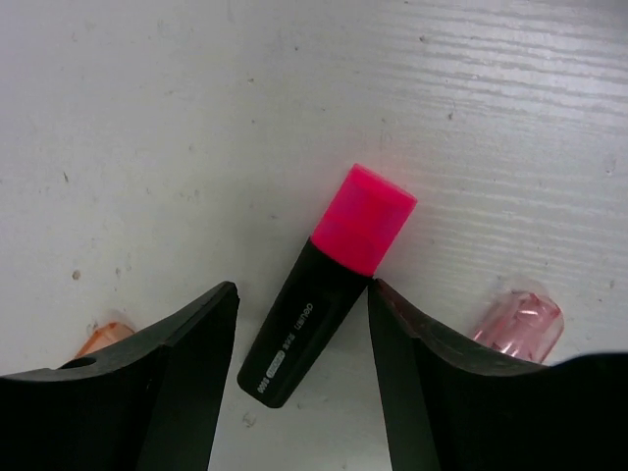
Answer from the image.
Please determine how far apart pixel [474, 50] and pixel [371, 238] are.
A: 5 inches
B: 3 inches
Answer:
B
Tell me the distance between the camera and pixel [474, 50].
A: 5 inches
B: 3 inches
Answer:
A
Check: pixel [371, 130] nearer than 3 inches to camera?
A: Yes
B: No
Answer:
B
How far away from the viewer does pixel [371, 238] sit?
A: 16 inches
B: 5 inches
C: 29 inches
D: 9 inches
Answer:
B
